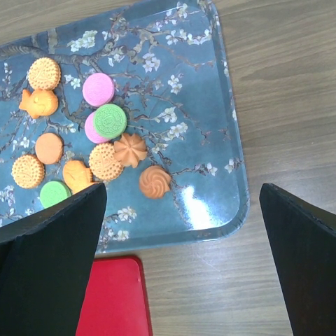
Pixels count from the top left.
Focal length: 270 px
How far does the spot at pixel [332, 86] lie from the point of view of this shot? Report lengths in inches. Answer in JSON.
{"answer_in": 12.0}

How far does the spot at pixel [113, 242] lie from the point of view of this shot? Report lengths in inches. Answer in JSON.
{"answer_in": 14.4}

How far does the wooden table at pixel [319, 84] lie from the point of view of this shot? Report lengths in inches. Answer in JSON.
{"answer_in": 12.1}

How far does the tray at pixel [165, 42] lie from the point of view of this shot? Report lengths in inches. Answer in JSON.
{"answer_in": 13.6}

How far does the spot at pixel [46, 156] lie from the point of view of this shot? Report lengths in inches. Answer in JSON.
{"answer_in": 15.1}

